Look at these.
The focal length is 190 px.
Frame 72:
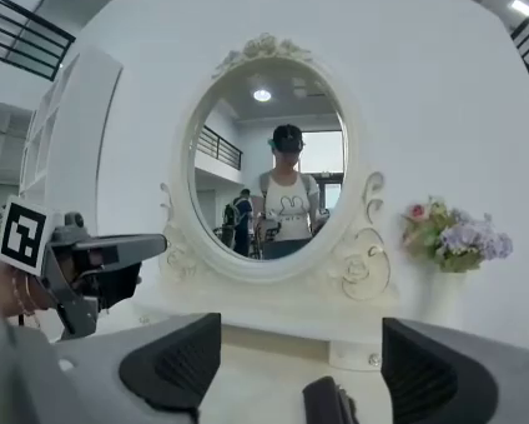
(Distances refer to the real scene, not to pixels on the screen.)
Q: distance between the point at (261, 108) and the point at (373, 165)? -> 36.2 centimetres
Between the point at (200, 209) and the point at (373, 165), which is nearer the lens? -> the point at (373, 165)
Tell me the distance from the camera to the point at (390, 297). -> 35.8 centimetres
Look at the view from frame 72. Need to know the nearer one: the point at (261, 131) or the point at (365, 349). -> the point at (365, 349)
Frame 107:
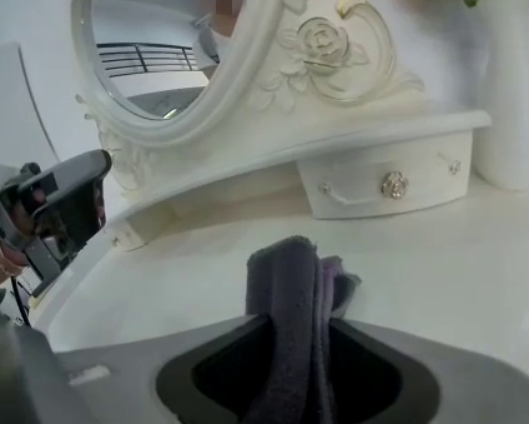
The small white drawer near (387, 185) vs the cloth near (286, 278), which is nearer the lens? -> the cloth
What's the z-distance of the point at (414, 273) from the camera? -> 10.7 centimetres
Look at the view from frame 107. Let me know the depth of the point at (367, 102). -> 20.6 centimetres
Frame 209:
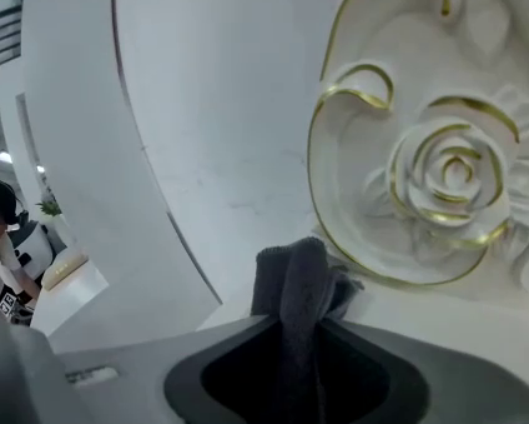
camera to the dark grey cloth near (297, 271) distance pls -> 10.8 centimetres
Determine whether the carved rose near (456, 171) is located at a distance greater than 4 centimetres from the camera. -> yes
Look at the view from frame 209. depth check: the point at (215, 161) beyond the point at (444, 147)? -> yes
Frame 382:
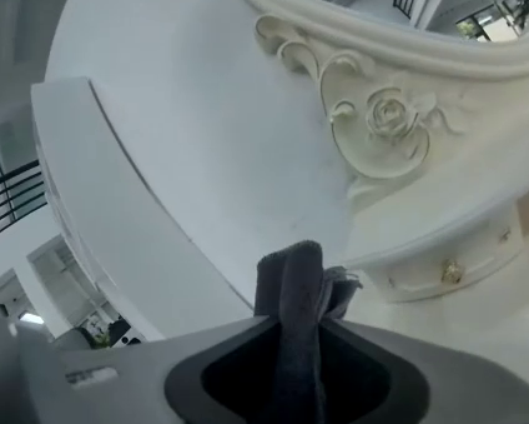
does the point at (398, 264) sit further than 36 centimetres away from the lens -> no
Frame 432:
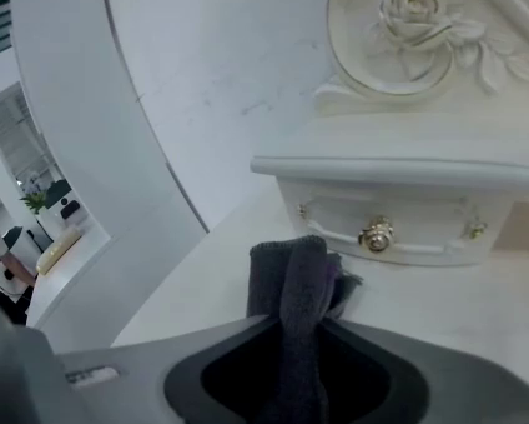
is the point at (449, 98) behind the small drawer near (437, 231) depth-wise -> yes
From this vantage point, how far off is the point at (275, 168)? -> 12.3 centimetres
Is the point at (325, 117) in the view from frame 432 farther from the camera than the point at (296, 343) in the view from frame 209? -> yes
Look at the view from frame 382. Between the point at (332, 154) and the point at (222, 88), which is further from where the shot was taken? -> the point at (222, 88)
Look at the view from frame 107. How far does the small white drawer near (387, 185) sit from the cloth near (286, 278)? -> 11.9 centimetres
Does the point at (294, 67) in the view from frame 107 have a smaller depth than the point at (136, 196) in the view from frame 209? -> yes
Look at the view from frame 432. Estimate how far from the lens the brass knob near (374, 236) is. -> 10.0 centimetres
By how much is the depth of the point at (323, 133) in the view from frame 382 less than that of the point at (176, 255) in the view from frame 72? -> 25.2 centimetres
